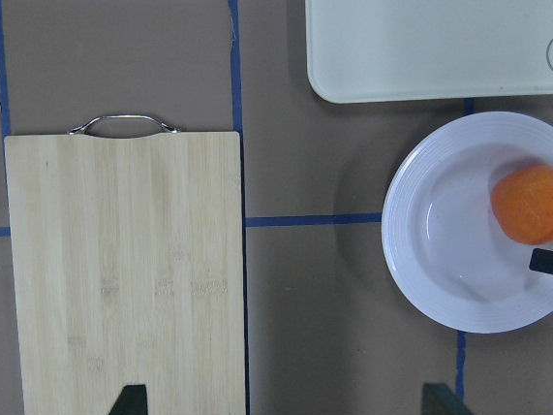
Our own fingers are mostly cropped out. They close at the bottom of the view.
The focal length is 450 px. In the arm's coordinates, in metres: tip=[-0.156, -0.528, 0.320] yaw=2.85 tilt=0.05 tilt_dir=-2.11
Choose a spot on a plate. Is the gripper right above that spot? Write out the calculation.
Plate: pixel (454, 264)
Where the gripper would land: (256, 267)
Error right in the picture ≈ 0.211 m
Error up in the picture ≈ 0.000 m
Picture right, in the arm's axes = (cos(yaw), sin(yaw)) = (cos(2.85), sin(2.85)) = (-0.958, 0.287)
Picture up, in the arm's axes = (-sin(yaw), cos(yaw)) = (-0.287, -0.958)
Move = error right · picture right + error up · picture up = 0.211 · (-0.958, 0.287) + 0.000 · (-0.287, -0.958) = (-0.202, 0.061) m
Goal = tip + move = (-0.156, -0.528) + (-0.202, 0.061) = (-0.358, -0.467) m
Length of the move = √((-0.202)² + 0.061²) = 0.211 m
Lined up (within 0.02 m)? 0.211 ≥ 0.02, so no
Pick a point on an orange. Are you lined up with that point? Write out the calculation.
Orange: pixel (521, 198)
Where the gripper would land: (256, 267)
Error right in the picture ≈ 0.248 m
Error up in the picture ≈ 0.069 m
Picture right, in the arm's axes = (cos(yaw), sin(yaw)) = (cos(2.85), sin(2.85)) = (-0.958, 0.287)
Picture up, in the arm's axes = (-sin(yaw), cos(yaw)) = (-0.287, -0.958)
Move = error right · picture right + error up · picture up = 0.248 · (-0.958, 0.287) + 0.069 · (-0.287, -0.958) = (-0.257, 0.005) m
Goal = tip + move = (-0.156, -0.528) + (-0.257, 0.005) = (-0.413, -0.523) m
Length of the move = √((-0.257)² + 0.005²) = 0.257 m
Lined up (within 0.02 m)? 0.257 ≥ 0.02, so no
